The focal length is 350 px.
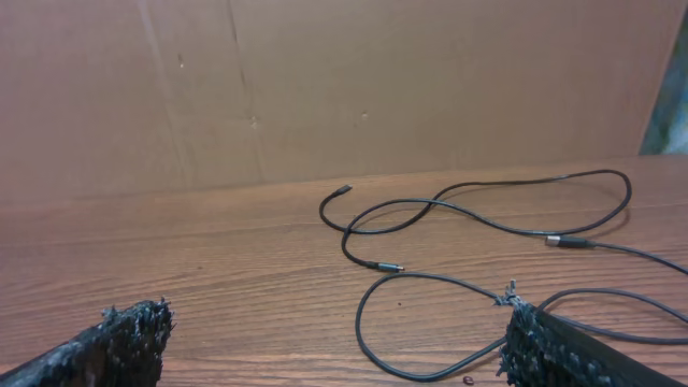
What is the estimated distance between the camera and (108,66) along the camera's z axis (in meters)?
0.574

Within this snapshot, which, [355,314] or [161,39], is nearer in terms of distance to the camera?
[355,314]

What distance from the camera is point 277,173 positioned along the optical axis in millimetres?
644

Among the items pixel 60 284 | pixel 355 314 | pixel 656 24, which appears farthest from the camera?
pixel 656 24

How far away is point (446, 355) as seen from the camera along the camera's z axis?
288 mm

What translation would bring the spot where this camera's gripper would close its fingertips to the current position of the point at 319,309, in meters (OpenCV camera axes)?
(-0.021, 0.082, 0.254)

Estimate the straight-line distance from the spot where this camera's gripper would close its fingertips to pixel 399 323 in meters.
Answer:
0.250

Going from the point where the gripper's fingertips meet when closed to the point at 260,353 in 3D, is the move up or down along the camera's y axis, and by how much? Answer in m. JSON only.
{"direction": "down", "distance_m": 0.109}

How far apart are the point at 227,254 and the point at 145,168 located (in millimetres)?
319

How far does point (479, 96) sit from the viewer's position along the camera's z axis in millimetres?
573

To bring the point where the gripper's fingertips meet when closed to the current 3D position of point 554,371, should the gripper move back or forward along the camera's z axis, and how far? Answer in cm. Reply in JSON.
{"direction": "back", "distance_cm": 1.8}

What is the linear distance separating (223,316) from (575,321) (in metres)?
0.330

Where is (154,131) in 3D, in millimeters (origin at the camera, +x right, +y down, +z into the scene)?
(-333, -107, 618)

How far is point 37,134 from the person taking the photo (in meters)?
0.628

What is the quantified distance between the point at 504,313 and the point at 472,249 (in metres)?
0.101

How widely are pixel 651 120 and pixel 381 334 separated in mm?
603

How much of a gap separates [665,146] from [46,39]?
3.447 ft

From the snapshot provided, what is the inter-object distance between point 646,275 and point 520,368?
36.7cm

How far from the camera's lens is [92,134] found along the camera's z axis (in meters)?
0.624

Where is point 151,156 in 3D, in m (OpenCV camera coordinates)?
(-0.349, -0.065, 0.638)

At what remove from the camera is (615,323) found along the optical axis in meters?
0.298

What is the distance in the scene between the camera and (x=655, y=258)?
364mm

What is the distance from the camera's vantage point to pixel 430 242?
0.432 meters

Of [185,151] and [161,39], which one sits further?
[185,151]

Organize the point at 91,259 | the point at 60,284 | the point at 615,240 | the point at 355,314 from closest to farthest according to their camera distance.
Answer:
the point at 355,314, the point at 615,240, the point at 60,284, the point at 91,259

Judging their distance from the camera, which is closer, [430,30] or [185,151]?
[430,30]

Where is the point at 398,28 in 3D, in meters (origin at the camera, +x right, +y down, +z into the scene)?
(0.088, -0.252, 0.535)
